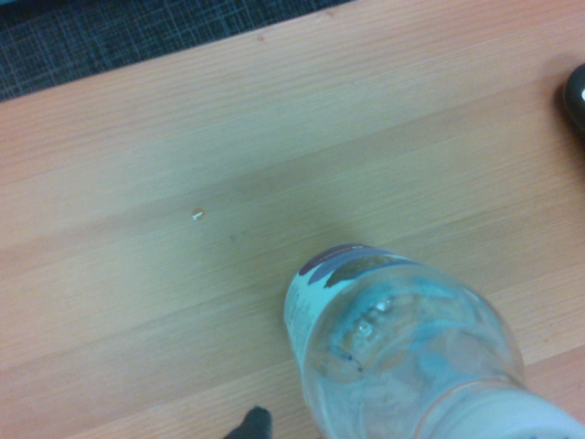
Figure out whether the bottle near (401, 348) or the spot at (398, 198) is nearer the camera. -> the bottle near (401, 348)
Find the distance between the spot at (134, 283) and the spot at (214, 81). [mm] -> about 109 mm
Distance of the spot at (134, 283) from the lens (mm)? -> about 278 mm
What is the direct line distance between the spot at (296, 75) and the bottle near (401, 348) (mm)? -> about 176 mm
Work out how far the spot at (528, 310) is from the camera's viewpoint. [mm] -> about 300 mm
